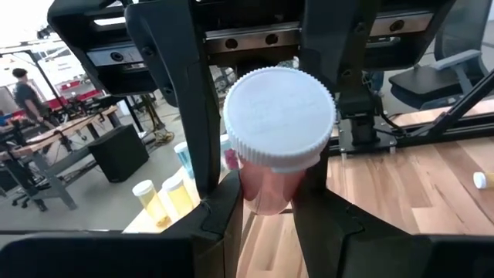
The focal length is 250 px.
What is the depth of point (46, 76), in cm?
365.8
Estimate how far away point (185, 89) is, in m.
0.10
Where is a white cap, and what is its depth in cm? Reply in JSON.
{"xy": [280, 111], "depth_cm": 5.9}
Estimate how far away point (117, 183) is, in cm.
318.1
